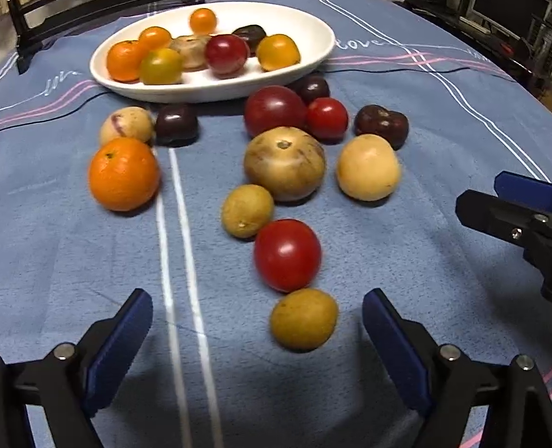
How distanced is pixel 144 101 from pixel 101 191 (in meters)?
0.113

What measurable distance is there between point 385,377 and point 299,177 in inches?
4.22

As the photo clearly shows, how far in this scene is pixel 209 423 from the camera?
0.101m

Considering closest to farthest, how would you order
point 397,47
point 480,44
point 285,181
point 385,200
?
1. point 285,181
2. point 385,200
3. point 397,47
4. point 480,44

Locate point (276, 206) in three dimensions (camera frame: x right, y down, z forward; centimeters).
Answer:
(0.0, -1.0, 16.7)

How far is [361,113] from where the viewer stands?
0.199 m

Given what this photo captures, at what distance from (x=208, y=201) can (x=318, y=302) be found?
89mm

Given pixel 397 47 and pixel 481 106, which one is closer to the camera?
pixel 481 106

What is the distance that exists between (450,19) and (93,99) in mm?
1260

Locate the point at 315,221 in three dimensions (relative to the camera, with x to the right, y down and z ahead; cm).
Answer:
(2.1, -0.1, 16.2)

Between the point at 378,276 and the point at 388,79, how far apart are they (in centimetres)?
21.9

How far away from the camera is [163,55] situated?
203 millimetres

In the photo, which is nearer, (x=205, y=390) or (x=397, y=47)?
(x=205, y=390)

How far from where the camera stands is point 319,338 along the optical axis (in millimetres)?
111

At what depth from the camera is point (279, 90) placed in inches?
7.04

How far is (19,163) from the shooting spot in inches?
7.10

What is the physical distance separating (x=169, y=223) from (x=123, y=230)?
28 mm

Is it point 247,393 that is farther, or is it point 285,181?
point 285,181

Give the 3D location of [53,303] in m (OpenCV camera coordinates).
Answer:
(-0.119, 0.045, 0.123)

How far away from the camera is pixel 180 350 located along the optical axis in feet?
0.394

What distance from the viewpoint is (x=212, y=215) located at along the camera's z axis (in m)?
0.164

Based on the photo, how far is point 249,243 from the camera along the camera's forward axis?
0.155 meters

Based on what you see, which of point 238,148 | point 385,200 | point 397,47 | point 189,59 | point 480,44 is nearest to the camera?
point 385,200
